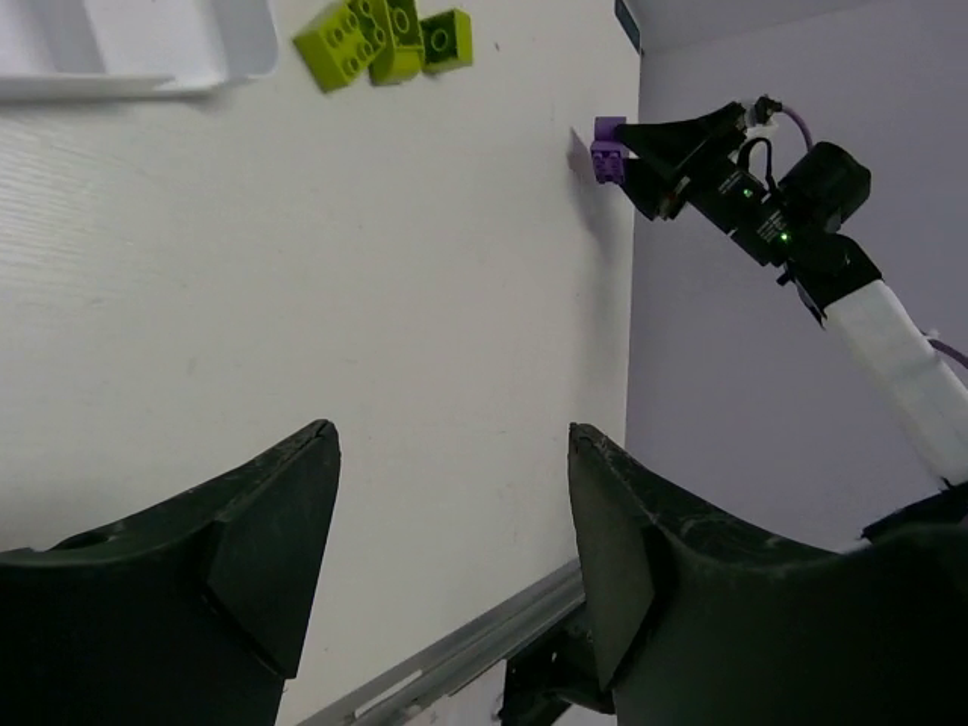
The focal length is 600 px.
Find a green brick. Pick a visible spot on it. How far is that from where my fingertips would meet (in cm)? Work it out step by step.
Where the fingertips would meet: at (451, 435), depth ~ 14.9 cm
Green brick: at (335, 46), depth ~ 31.2 cm
Forward = object depth - fingertip depth = 31.2 - 14.9 = 16.3 cm
Right of the fingertips ~ -6.7 cm
Down from the fingertips ~ -18.8 cm
Distance = sqrt(forward**2 + right**2 + down**2) = sqrt(16.3**2 + (-6.7)**2 + (-18.8)**2) = 25.8 cm
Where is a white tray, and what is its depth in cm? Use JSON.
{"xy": [65, 49], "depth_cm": 22.0}
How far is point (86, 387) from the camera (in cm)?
23.6
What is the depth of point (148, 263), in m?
0.254
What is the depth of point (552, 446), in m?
0.616
